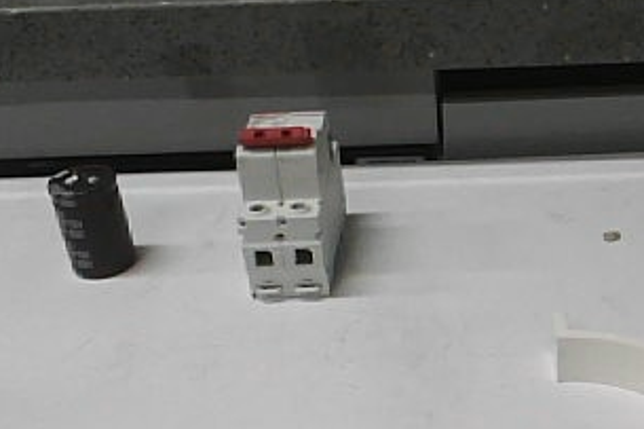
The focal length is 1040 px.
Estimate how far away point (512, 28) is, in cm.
51.7
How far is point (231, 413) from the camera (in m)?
0.40
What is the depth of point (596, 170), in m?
0.56
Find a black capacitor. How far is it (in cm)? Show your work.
Position in the image: (85, 195)
Endpoints: (78, 168), (106, 274)
Span in the image = √((106 - 78)² + (274 - 168)²) = 110 px
True span ≈ 5.0 cm
Depth = focal length · true span / span in the image = 1040 · 5.0 / 110 = 47.3 cm
